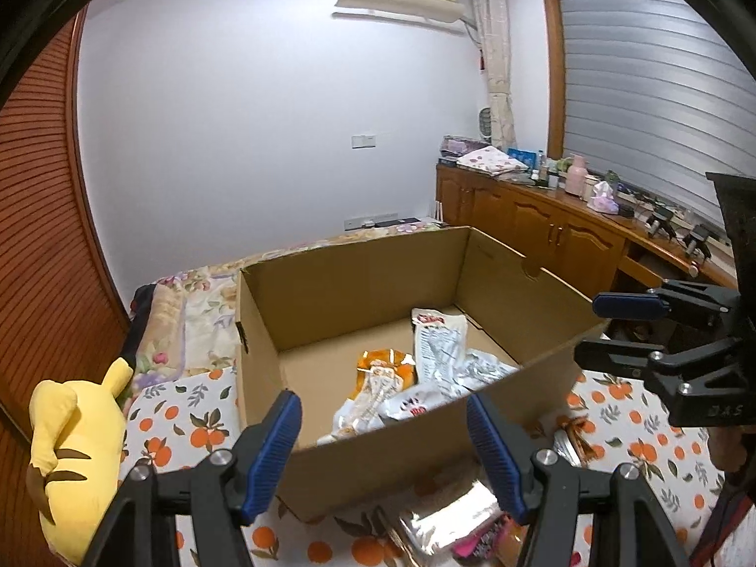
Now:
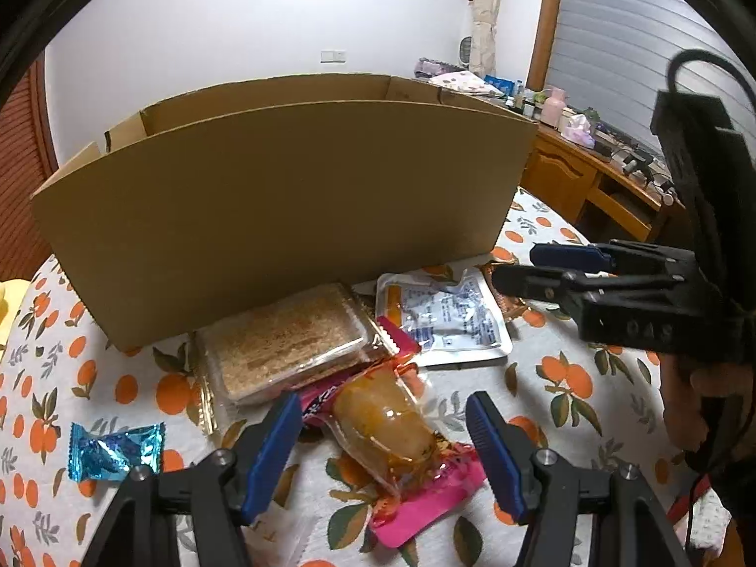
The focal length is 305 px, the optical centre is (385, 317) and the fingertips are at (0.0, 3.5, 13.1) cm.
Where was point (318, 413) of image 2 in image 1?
[488, 550]
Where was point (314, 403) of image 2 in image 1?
[479, 543]
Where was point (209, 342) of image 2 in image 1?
[393, 513]
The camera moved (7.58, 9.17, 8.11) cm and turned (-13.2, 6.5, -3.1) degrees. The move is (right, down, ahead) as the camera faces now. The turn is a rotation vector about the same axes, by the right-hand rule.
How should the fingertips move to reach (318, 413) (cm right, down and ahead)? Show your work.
In image 1: (488, 550)
Lens distortion: too large to triangulate
Depth ≈ 13.0 cm
Right of the camera ≈ -3.0 cm
Down from the camera ≈ 4.3 cm
Offset = (right, down, depth) − fingertips = (-3.0, 4.3, 13.0) − (0.0, 3.5, 13.1) = (-3.0, 0.8, -0.1) cm
Between the fingers? maybe
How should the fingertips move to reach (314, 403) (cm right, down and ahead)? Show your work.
In image 1: (479, 543)
Lens distortion: too large to triangulate
Depth ≈ 13.7 cm
Right of the camera ≈ -3.4 cm
Down from the camera ≈ 4.0 cm
Offset = (right, down, depth) − fingertips = (-3.4, 4.0, 13.7) − (0.0, 3.5, 13.1) = (-3.4, 0.5, 0.6) cm
Between the fingers? maybe
